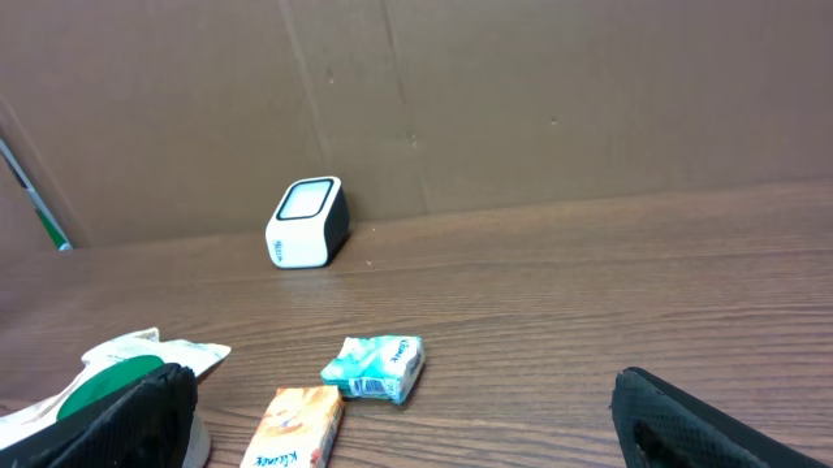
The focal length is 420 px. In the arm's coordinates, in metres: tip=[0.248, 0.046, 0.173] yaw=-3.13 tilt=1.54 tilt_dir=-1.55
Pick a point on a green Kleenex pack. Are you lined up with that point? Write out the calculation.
Green Kleenex pack: pixel (374, 369)
Spot straight below the gripper: below the image
Offset right in the image: about -0.064 m
Offset up in the image: about 0.175 m
Image right, in the arm's axes = (cos(yaw), sin(yaw)) = (cos(-3.13), sin(-3.13)) = (-1.000, -0.012)
Image up, in the arm's axes = (-sin(yaw), cos(yaw)) = (0.012, -1.000)
Move = offset right * image right + offset up * image up = -0.064 * (-1.000, -0.012) + 0.175 * (0.012, -1.000) = (0.066, -0.174) m
Goal = tip + move = (0.248, 0.046) + (0.066, -0.174) = (0.314, -0.128) m
Distance to move = sqrt(0.066^2 + (-0.174)^2) = 0.186 m
Lined up (within 0.02 m)? 0.186 >= 0.02, so no
